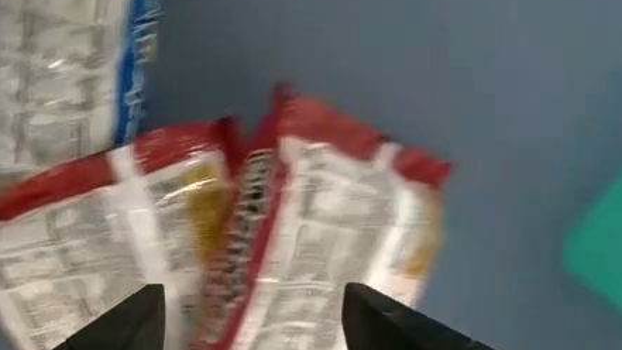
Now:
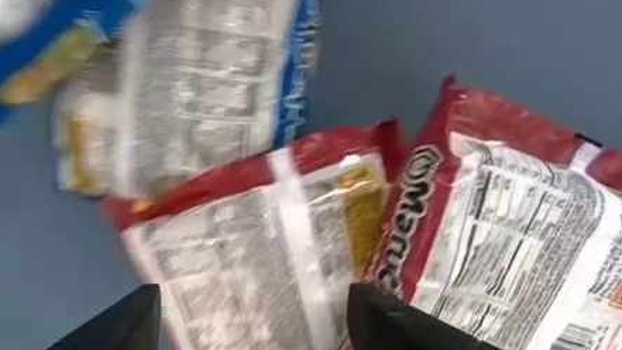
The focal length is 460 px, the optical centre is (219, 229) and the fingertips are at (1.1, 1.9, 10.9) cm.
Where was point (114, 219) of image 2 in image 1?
out of view
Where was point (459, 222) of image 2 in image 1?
[292, 223]
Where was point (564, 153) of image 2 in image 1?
[372, 151]
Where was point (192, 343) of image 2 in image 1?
out of view
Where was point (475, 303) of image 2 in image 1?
[304, 290]
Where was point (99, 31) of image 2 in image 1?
out of view
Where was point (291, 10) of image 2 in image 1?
[127, 1]
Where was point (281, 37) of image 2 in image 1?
[117, 28]
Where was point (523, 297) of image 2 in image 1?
[341, 279]
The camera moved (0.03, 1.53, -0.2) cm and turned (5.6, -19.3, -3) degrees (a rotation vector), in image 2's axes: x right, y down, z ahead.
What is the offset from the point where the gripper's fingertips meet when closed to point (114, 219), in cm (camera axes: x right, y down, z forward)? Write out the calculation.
Match in image 1: out of view, so can't triangulate
Estimated depth ≈ 17.1 cm
Right of the camera = (x - centre x) · depth / focal length = (114 - 219) · 17.1 / 460 = -3.9 cm
Down from the camera = (y - centre y) · depth / focal length = (219 - 229) · 17.1 / 460 = -0.4 cm
Offset = (right, down, depth) - fingertips = (-3.9, -0.4, 17.1) - (1.1, 1.9, 10.9) = (-5.0, -2.3, 6.2) cm
Between the fingers? no
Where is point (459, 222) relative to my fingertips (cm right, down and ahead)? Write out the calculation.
Match in image 1: (292, 223)
Lens distortion: small
Without the rotation = (292, 223) rotated by (-5.6, 19.3, 3) degrees = (467, 279)
Shift in y = 279 - 222 = 57 px
Pixels from centre = 279 - 229 = 50 px
Depth = (focal length · move down - pixels from centre · move ahead) / shift = (460 · 1.53 - 50 · (-0.2)) / 57 = (703.8 - (-10)) / 57 = 713.8 / 57 = 12.5 cm
Right of the camera = (x - centre x) · depth / focal length = (459 - 219) · 12.5 / 460 = 6.5 cm
Down from the camera = (y - centre y) · depth / focal length = (222 - 229) · 12.5 / 460 = -0.2 cm
Offset = (right, down, depth) - fingertips = (6.5, -0.2, 12.5) - (1.1, 1.9, 10.9) = (5.4, -2.1, 1.6) cm
Between the fingers? no
